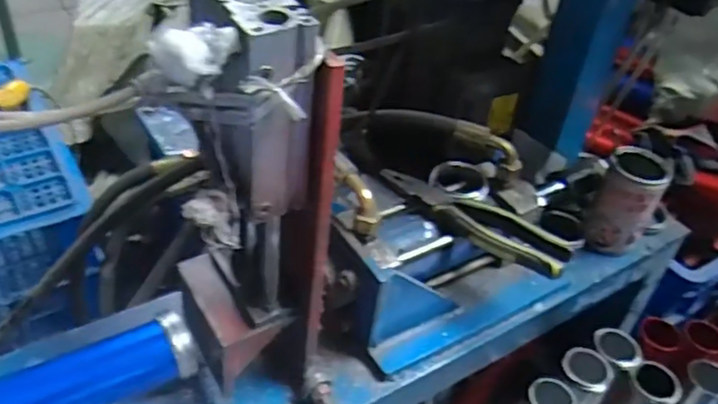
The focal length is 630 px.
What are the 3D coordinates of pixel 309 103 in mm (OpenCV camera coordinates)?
(-30, -59, 376)

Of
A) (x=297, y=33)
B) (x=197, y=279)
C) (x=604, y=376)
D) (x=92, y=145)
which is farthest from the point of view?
(x=92, y=145)

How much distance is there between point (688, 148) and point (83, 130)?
1.051m

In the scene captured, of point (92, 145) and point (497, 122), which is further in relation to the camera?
point (92, 145)

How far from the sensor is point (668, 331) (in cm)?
82.4

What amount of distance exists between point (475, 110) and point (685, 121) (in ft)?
1.197

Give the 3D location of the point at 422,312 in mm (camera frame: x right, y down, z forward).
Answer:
(61, 106, 605)

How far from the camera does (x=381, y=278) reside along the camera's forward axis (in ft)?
1.715

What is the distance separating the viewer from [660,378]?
76.3cm

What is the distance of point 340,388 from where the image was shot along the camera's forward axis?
0.564 m

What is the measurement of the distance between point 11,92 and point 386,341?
0.744 metres

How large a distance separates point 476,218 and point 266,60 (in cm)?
32.9

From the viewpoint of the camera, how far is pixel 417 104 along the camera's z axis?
2.514 ft

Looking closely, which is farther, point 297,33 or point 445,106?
point 445,106

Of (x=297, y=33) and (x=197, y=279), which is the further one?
(x=197, y=279)

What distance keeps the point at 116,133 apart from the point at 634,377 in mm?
977

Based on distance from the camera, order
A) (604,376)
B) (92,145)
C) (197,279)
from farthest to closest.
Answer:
(92,145)
(604,376)
(197,279)

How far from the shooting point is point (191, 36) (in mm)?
315

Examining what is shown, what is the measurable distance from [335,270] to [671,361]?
0.522 m

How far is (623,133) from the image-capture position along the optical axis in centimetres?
92.7

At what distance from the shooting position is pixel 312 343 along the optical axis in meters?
0.515

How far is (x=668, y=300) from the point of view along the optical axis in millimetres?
889

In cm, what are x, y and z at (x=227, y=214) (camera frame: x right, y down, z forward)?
(-8.3, 0.8, 39.7)
